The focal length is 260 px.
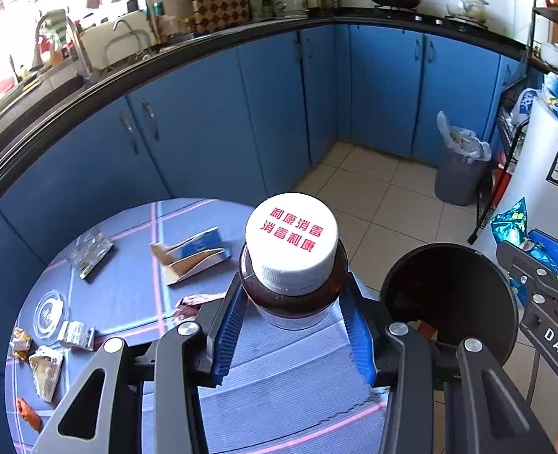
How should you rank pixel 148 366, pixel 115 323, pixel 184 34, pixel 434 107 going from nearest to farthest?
pixel 148 366 → pixel 115 323 → pixel 184 34 → pixel 434 107

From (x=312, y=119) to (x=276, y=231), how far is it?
1192 mm

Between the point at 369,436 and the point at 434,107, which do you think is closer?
the point at 369,436

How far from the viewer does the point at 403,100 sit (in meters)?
1.072

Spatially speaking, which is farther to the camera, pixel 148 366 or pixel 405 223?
pixel 405 223

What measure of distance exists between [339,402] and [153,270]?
9.83 inches

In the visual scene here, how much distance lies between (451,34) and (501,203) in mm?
778

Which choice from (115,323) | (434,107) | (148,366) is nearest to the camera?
(148,366)

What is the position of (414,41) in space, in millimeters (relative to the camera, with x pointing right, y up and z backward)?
(599, 833, -814)

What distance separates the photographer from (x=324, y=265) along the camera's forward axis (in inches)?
3.09

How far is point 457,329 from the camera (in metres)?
0.400

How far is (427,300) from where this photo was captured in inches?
17.02

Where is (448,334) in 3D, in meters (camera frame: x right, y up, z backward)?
(0.351, -0.230, -0.422)

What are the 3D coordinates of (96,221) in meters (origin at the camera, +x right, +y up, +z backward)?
(-0.421, 0.009, -0.487)

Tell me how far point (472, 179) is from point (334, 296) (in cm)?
118.7

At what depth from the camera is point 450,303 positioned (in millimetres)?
399

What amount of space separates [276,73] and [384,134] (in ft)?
2.479

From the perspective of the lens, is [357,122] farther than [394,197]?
Yes

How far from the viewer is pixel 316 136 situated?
1.237 metres

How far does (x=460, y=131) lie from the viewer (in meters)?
0.944

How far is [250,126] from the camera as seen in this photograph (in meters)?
0.824

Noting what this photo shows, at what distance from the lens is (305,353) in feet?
0.674

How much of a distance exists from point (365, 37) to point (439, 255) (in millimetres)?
1138
